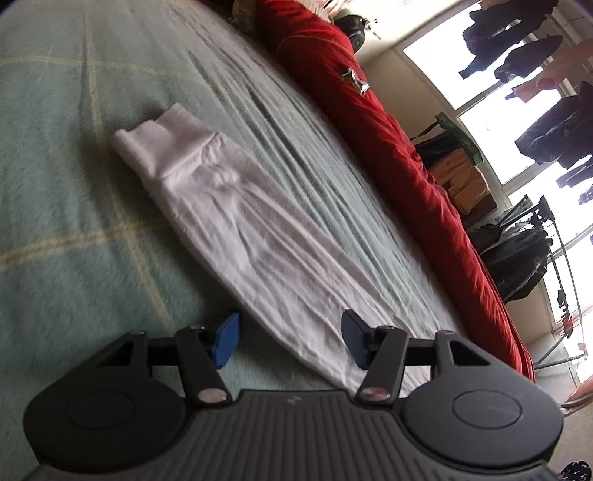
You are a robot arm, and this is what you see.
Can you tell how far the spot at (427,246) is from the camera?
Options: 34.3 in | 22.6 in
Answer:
22.6 in
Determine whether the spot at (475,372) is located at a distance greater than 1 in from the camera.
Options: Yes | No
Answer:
Yes
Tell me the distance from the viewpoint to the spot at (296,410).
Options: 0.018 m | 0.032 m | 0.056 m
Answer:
0.056 m
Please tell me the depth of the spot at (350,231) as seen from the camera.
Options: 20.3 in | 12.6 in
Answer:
12.6 in
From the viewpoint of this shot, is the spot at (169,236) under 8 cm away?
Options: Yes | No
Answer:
No
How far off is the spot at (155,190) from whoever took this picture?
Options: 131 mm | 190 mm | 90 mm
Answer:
131 mm
